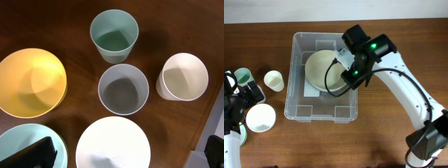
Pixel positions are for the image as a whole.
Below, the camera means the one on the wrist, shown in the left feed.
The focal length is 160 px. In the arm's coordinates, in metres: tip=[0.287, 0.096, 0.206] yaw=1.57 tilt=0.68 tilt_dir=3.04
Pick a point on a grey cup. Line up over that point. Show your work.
Grey cup: pixel (123, 89)
Spot straight below the gripper: (122, 130)
Gap right in the picture: about 0.001 m
Gap up in the picture: about 0.080 m
Picture right, in the arm's axes = (cos(yaw), sin(yaw)) = (cos(1.57), sin(1.57)) = (0.001, 1.000)
Picture up, in the arm's axes = (-sin(yaw), cos(yaw)) = (-1.000, 0.001)
Move = gap right * picture right + gap up * picture up = 0.001 * (0.001, 1.000) + 0.080 * (-1.000, 0.001) = (-0.080, 0.001) m
Target = tip + move = (0.287, 0.096) + (-0.080, 0.001) = (0.207, 0.097) m
Distance to move = sqrt((-0.080)^2 + 0.001^2) = 0.080 m
Already lined up (within 0.02 m)? 0.080 >= 0.02, so no
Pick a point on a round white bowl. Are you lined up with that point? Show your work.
Round white bowl: pixel (113, 147)
Spot straight below the gripper: (122, 130)
Gap right in the picture: about -0.015 m
Gap up in the picture: about -0.031 m
Picture right, in the arm's axes = (cos(yaw), sin(yaw)) = (cos(1.57), sin(1.57)) = (0.001, 1.000)
Picture up, in the arm's axes = (-sin(yaw), cos(yaw)) = (-1.000, 0.001)
Move = gap right * picture right + gap up * picture up = -0.015 * (0.001, 1.000) + (-0.031) * (-1.000, 0.001) = (0.031, -0.015) m
Target = tip + move = (0.287, 0.096) + (0.031, -0.015) = (0.318, 0.081) m
Distance to move = sqrt(0.031^2 + (-0.015)^2) = 0.034 m
Lined up (within 0.02 m)? 0.034 >= 0.02, so no
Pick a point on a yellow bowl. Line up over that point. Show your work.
Yellow bowl: pixel (29, 82)
Spot straight below the gripper: (122, 130)
Gap right in the picture: about -0.179 m
Gap up in the picture: about 0.087 m
Picture right, in the arm's axes = (cos(yaw), sin(yaw)) = (cos(1.57), sin(1.57)) = (0.001, 1.000)
Picture up, in the arm's axes = (-sin(yaw), cos(yaw)) = (-1.000, 0.001)
Move = gap right * picture right + gap up * picture up = -0.179 * (0.001, 1.000) + 0.087 * (-1.000, 0.001) = (-0.087, -0.179) m
Target = tip + move = (0.287, 0.096) + (-0.087, -0.179) = (0.200, -0.083) m
Distance to move = sqrt((-0.087)^2 + (-0.179)^2) = 0.199 m
Already lined up (within 0.02 m)? 0.199 >= 0.02, so no
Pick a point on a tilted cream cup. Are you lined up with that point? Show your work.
Tilted cream cup: pixel (183, 77)
Spot straight below the gripper: (122, 130)
Gap right in the picture: about 0.120 m
Gap up in the picture: about 0.103 m
Picture right, in the arm's axes = (cos(yaw), sin(yaw)) = (cos(1.57), sin(1.57)) = (0.001, 1.000)
Picture up, in the arm's axes = (-sin(yaw), cos(yaw)) = (-1.000, 0.001)
Move = gap right * picture right + gap up * picture up = 0.120 * (0.001, 1.000) + 0.103 * (-1.000, 0.001) = (-0.103, 0.120) m
Target = tip + move = (0.287, 0.096) + (-0.103, 0.120) = (0.184, 0.216) m
Distance to move = sqrt((-0.103)^2 + 0.120^2) = 0.158 m
Lined up (within 0.02 m)? 0.158 >= 0.02, so no
